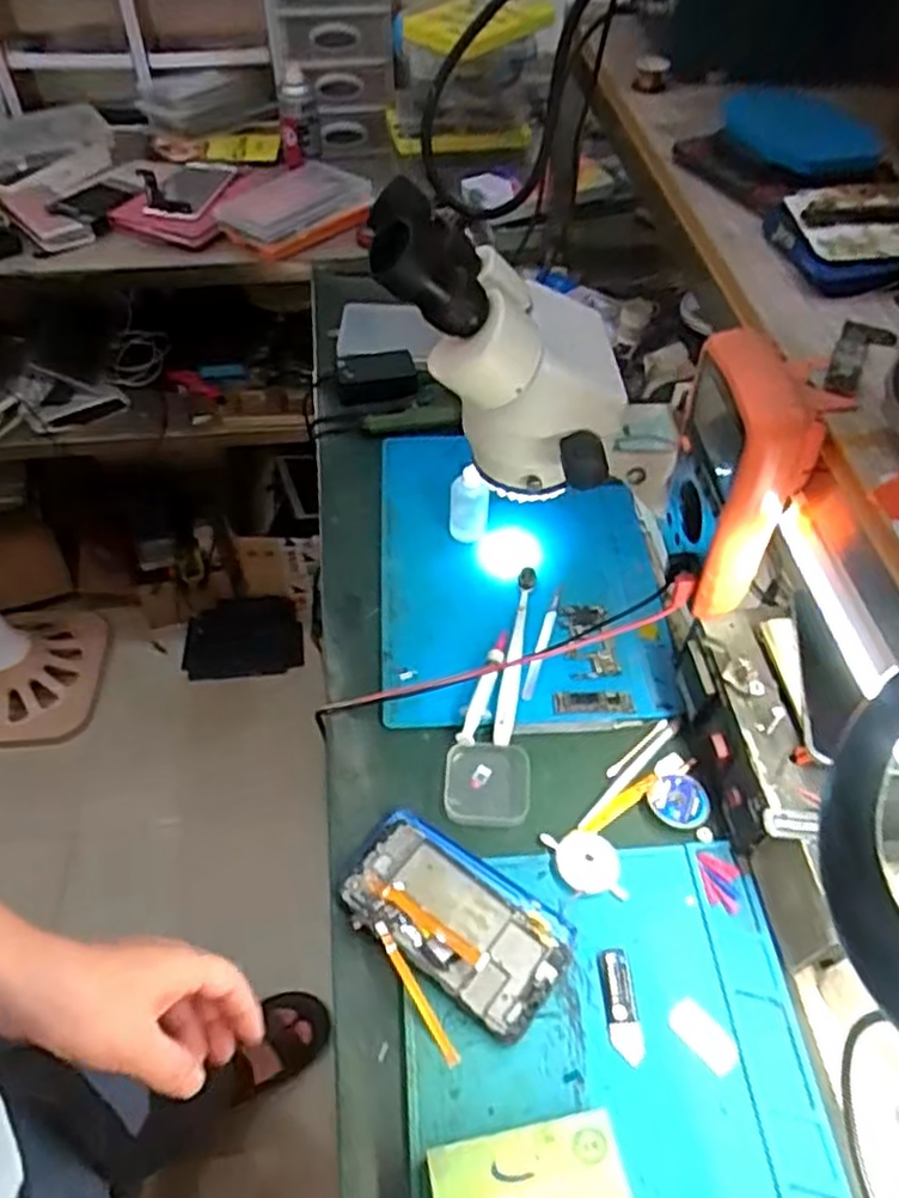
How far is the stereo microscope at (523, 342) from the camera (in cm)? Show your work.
Edges: (426, 195), (648, 507)
Actual size: about 28.1 cm
Size in pixels = sqrt((648 - 426)^2 + (507 - 195)^2) = 383 px
Focal length: about 820 px
Depth = focal length * actual size / size in pixels = 820 * 28.1 / 383 = 60.2 cm
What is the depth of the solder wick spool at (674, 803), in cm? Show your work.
Edges: (646, 803), (710, 803)
Actual size: about 4.7 cm
Size in pixels = 710 - 646 = 64 px
Depth = focal length * actual size / size in pixels = 820 * 4.7 / 64 = 60.2 cm
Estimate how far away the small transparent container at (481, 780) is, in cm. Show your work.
Edges: (443, 786), (530, 786)
Actual size: about 6.6 cm
Size in pixels = 530 - 443 = 87 px
Depth = focal length * actual size / size in pixels = 820 * 6.6 / 87 = 62.2 cm
